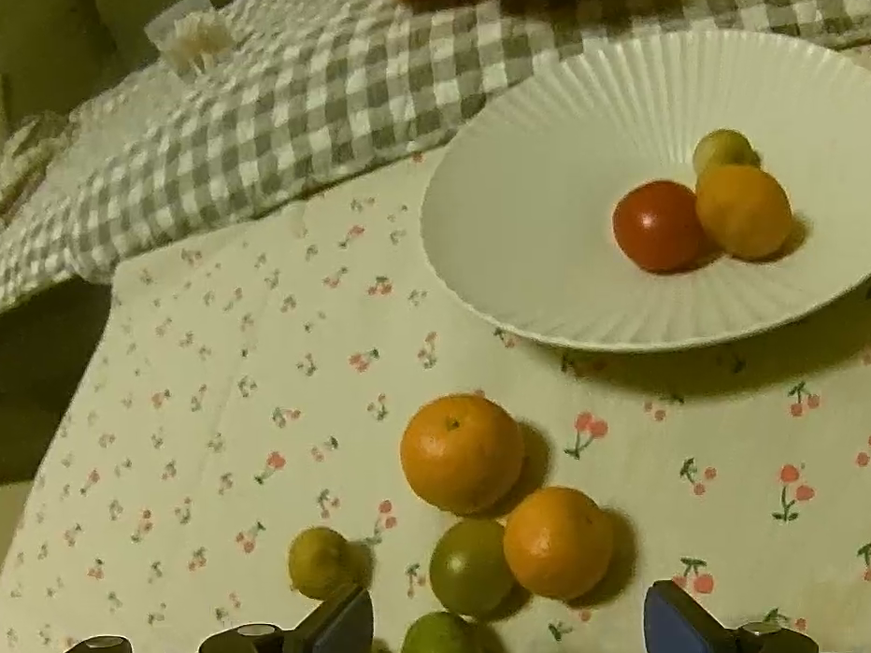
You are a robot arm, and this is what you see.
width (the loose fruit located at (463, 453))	4 cm
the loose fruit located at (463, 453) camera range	22 cm
